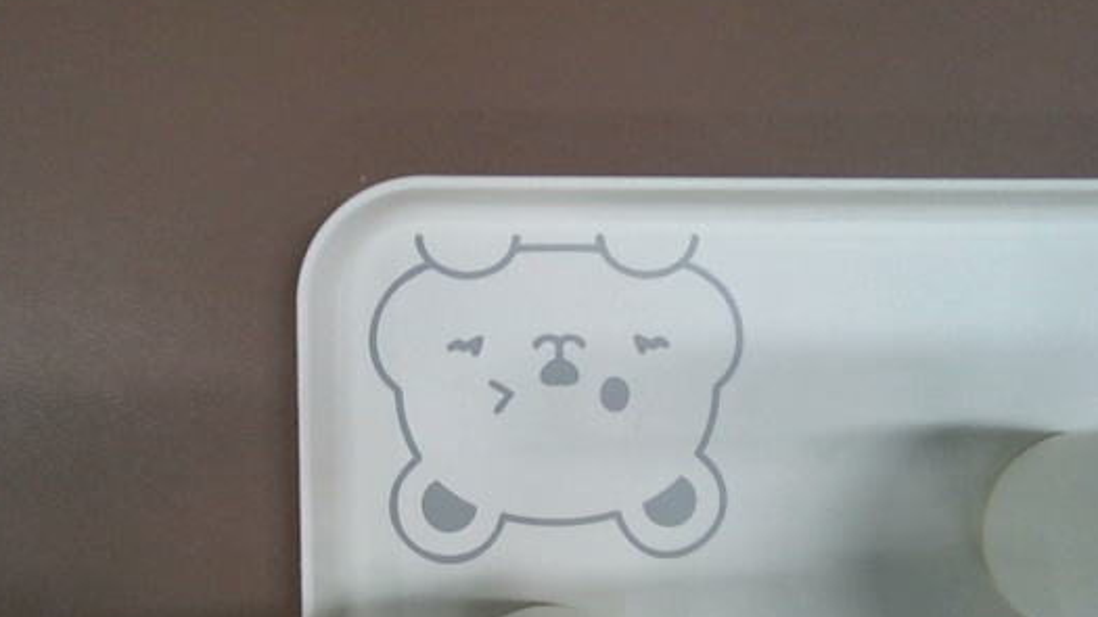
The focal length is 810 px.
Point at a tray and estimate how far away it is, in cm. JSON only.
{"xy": [695, 410], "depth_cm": 22.8}
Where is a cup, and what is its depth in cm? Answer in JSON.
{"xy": [1063, 532], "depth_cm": 19.9}
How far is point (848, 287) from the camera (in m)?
0.229
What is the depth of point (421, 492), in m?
0.224
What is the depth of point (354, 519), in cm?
22.3
